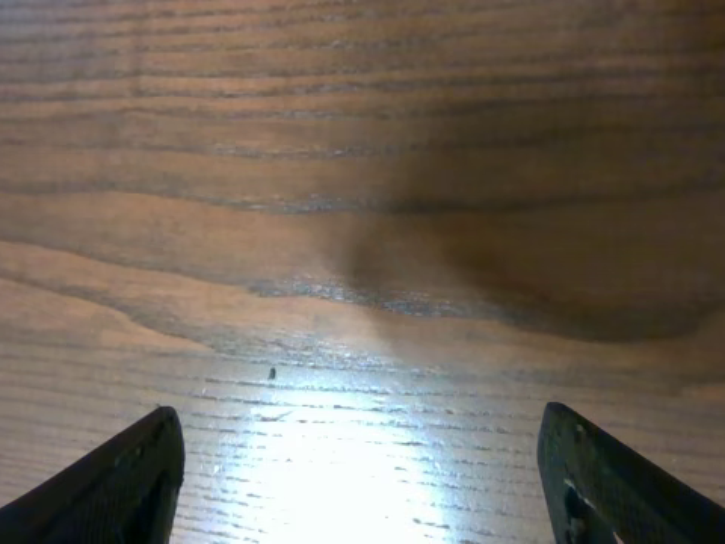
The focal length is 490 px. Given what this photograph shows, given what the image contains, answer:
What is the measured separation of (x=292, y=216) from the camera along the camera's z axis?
0.151 metres

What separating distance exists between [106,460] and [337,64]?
0.121 m

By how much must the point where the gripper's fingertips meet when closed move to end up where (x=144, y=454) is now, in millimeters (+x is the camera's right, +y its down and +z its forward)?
(-33, -5, -17)

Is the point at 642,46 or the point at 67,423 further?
the point at 67,423

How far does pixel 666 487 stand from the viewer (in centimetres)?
6.4

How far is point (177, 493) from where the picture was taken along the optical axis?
9.3 centimetres

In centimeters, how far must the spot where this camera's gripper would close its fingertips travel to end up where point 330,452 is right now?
6.2

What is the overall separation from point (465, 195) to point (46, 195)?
0.144 meters

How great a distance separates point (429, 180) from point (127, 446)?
0.337 ft

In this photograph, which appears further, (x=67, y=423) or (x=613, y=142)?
(x=67, y=423)

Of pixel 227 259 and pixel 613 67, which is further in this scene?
pixel 227 259

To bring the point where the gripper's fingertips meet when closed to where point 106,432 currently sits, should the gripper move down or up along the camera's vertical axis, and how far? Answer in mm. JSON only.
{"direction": "down", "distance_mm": 22}

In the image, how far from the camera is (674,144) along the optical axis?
5.08 inches

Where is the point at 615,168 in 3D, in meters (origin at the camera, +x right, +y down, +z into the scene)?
(0.068, -0.028, 0.132)

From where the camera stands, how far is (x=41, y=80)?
0.548ft

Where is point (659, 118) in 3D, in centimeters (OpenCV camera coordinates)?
(7.8, -4.0, 13.0)

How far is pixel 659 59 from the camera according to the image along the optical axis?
0.129 m

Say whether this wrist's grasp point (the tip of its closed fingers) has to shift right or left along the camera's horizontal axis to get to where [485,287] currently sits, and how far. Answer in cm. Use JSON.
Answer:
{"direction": "right", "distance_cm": 3.7}

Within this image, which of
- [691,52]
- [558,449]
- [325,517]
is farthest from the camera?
[325,517]

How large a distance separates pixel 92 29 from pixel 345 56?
8.9cm

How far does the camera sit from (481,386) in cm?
14.2

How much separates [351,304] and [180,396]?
0.220 feet

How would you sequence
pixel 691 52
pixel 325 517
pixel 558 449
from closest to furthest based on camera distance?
1. pixel 558 449
2. pixel 691 52
3. pixel 325 517

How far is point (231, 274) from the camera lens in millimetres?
156

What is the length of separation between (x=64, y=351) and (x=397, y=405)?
0.119 m

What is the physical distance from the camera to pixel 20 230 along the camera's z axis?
0.172 m

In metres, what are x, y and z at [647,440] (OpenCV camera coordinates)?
(0.077, 0.046, 0.134)
